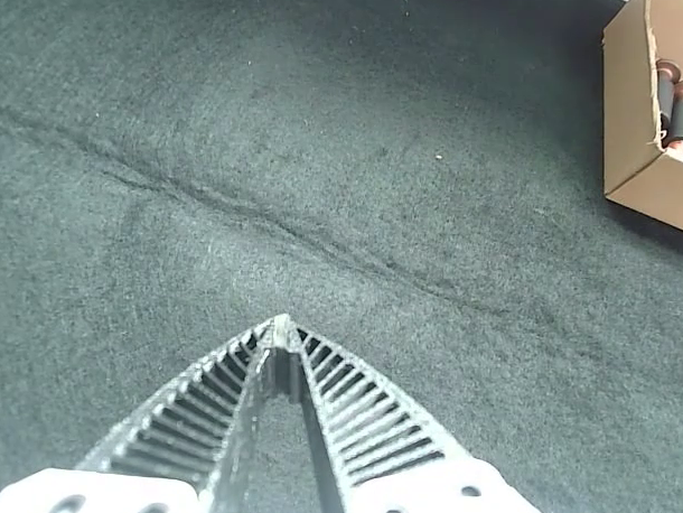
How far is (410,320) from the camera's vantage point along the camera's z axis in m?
0.20

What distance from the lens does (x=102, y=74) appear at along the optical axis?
0.668ft

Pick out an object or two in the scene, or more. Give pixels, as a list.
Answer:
- box (649, 159)

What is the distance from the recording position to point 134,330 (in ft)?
0.54

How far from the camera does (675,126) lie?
0.29 metres

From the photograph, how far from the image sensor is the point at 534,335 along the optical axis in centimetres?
21.4

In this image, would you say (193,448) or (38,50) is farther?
(38,50)

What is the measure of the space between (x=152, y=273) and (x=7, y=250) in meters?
0.05

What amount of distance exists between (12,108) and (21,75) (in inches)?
0.63

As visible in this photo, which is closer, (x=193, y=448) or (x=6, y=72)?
(x=193, y=448)

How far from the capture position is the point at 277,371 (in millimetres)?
121

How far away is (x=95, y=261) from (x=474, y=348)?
0.14 meters

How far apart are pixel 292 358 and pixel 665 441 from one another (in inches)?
7.19

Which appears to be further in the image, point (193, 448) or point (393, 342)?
point (393, 342)

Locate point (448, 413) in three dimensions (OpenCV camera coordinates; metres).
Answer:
(0.039, 0.057, 0.187)

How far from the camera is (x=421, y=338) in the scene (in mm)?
195

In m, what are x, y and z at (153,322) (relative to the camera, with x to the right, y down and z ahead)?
(-0.062, 0.022, 0.168)

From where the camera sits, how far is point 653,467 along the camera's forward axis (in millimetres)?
207
